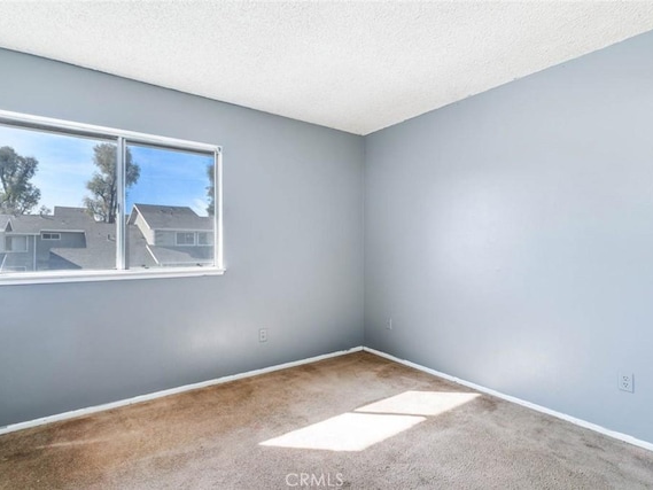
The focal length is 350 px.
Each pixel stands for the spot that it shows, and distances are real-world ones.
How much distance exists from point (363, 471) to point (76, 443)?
171 centimetres

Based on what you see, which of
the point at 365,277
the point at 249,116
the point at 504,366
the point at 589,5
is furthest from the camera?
the point at 365,277

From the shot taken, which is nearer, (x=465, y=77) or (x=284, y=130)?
(x=465, y=77)

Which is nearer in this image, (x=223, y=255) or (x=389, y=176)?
(x=223, y=255)

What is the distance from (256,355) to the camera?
3.24m

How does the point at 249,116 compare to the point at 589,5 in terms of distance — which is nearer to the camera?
the point at 589,5

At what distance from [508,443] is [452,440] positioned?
12.7 inches

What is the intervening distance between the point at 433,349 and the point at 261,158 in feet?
7.88

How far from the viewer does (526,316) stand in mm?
2600

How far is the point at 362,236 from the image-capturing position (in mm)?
4025

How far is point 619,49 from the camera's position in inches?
84.6

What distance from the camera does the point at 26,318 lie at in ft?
7.52

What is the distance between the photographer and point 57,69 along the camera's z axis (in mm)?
2400

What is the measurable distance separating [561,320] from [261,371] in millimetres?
2474

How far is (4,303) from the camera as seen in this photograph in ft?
7.33

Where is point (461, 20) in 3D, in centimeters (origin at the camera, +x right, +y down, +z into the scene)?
(76, -126, 195)

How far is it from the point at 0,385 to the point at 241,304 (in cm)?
164

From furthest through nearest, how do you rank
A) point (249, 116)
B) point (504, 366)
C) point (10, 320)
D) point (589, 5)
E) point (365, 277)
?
point (365, 277)
point (249, 116)
point (504, 366)
point (10, 320)
point (589, 5)

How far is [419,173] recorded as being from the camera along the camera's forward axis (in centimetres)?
339

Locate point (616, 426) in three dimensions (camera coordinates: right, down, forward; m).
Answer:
(1.79, 1.11, 2.14)

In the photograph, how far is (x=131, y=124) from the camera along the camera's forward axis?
105 inches

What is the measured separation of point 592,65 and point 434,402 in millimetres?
2552

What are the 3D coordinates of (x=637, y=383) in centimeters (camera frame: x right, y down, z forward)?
(185, 83, 207)
